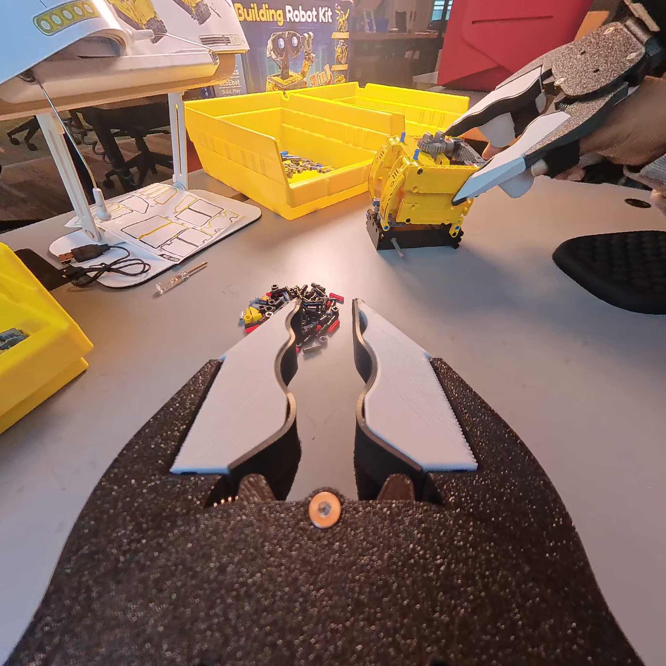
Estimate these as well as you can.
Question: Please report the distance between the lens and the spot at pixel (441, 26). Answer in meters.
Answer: 1.313 meters

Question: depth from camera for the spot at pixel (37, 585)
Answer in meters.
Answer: 0.138 meters

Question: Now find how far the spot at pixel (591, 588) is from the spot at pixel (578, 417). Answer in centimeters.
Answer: 20.6 centimeters

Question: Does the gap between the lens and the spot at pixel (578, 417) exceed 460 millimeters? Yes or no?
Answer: no

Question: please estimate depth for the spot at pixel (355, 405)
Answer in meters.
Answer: 0.206 meters

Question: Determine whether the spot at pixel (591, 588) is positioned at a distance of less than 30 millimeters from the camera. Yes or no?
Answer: no

